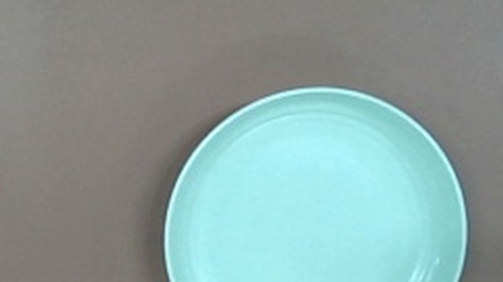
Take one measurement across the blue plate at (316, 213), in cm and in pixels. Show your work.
Real size ~ 19.6 cm
Opposite edges: (165, 236), (464, 236)
Size in pixels = 464 - 165 = 299 px
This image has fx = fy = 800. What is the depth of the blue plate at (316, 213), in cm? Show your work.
Depth = focal length * real size / size in pixels = 800 * 19.6 / 299 = 52.4 cm
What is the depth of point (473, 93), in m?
0.528
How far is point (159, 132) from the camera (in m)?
0.534
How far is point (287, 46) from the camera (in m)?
0.523
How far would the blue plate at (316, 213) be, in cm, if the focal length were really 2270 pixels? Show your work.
Depth = focal length * real size / size in pixels = 2270 * 19.6 / 299 = 148.8 cm
